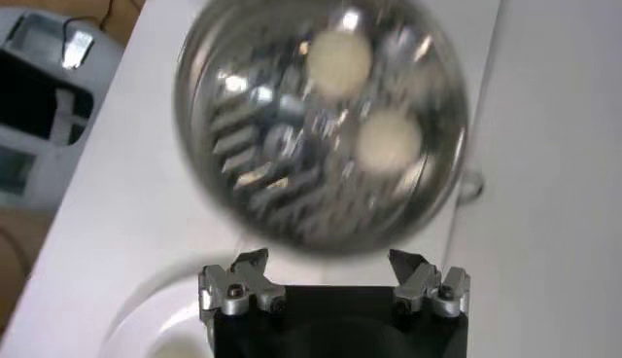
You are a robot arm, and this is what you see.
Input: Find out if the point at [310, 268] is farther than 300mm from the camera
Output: yes
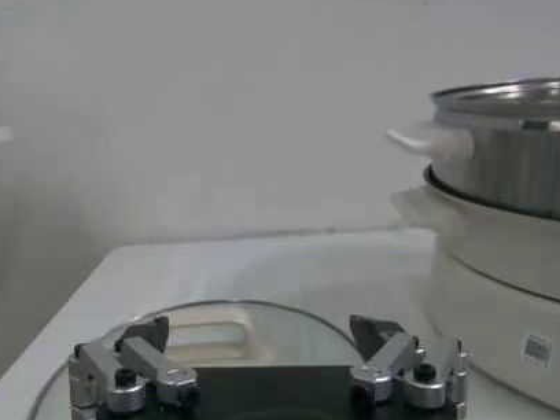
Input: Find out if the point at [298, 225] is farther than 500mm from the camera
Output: yes
